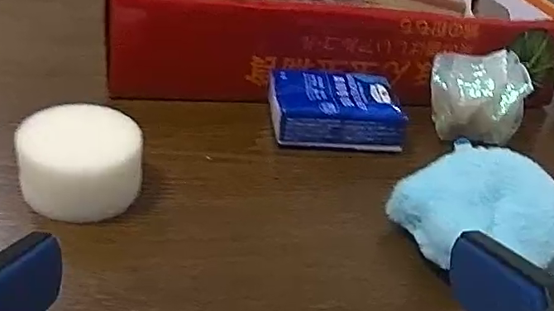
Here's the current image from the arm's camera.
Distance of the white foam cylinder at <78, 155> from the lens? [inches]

10.3

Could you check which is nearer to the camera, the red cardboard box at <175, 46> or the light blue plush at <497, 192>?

light blue plush

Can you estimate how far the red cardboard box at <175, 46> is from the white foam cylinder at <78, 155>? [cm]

11.9

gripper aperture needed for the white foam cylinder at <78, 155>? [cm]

5.7

